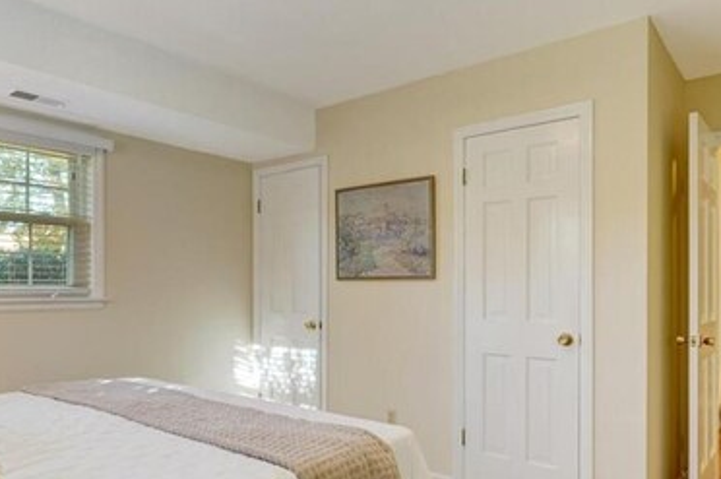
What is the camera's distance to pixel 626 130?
2851mm

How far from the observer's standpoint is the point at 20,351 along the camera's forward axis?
2.89 m

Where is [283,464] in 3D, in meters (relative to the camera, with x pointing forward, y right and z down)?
(1.37, -0.19, 0.56)

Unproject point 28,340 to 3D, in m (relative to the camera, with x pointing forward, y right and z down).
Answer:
(2.93, -1.83, 0.55)

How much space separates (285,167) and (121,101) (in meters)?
1.49

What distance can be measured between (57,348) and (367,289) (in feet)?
6.23

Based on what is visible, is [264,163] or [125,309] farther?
[264,163]

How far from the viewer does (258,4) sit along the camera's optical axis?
2.53 metres

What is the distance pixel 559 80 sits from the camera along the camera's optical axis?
9.99 ft

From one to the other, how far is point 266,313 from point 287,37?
206cm

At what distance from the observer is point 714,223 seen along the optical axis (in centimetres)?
342

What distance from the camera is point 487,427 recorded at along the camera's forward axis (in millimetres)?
3157

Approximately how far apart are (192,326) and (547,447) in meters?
2.32

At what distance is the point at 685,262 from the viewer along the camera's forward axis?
3.36 m

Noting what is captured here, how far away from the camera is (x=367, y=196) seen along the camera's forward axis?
3.71m

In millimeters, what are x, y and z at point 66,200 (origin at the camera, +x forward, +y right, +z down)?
(3199, -1730, -226)

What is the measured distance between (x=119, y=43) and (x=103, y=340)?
1.71 m

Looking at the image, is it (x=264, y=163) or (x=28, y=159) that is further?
(x=264, y=163)

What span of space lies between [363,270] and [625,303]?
152cm

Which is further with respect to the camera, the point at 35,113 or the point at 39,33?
the point at 35,113

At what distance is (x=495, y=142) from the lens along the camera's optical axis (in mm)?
3243

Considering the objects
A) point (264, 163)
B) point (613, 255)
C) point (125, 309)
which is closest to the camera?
point (613, 255)

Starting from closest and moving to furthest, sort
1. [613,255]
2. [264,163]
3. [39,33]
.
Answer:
[39,33], [613,255], [264,163]
